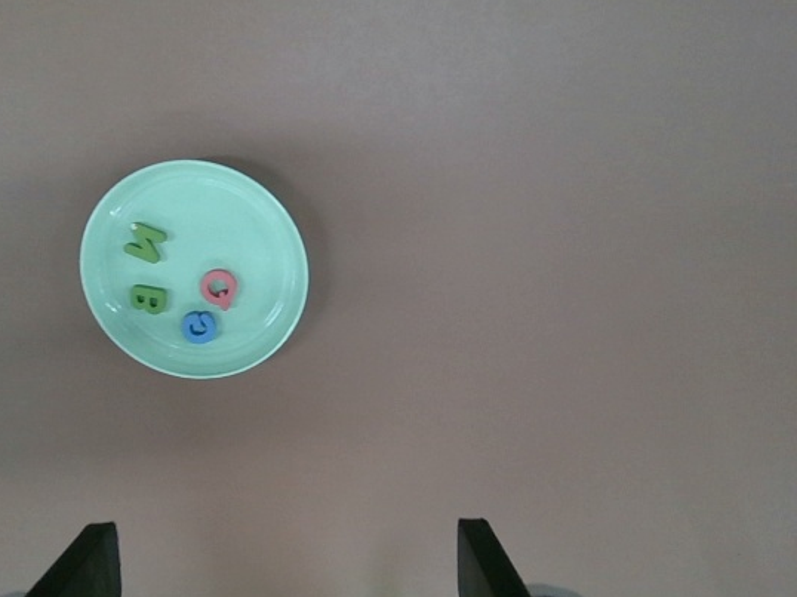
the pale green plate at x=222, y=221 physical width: 198 mm.
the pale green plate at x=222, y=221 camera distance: 508 mm.
